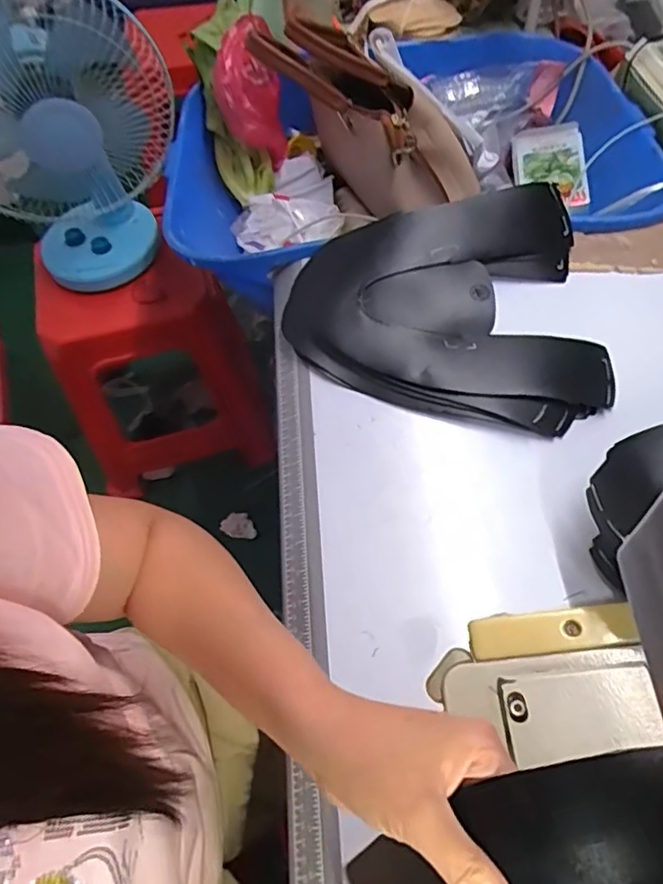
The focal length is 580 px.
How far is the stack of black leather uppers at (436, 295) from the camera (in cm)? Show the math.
Opposite edges: (293, 347), (605, 347)
True span ≈ 30.8 cm
Span in pixels = 605 - 293 = 312 px
Distance from the camera = focal length * true span / span in pixels = 580 * 30.8 / 312 = 57.3 cm
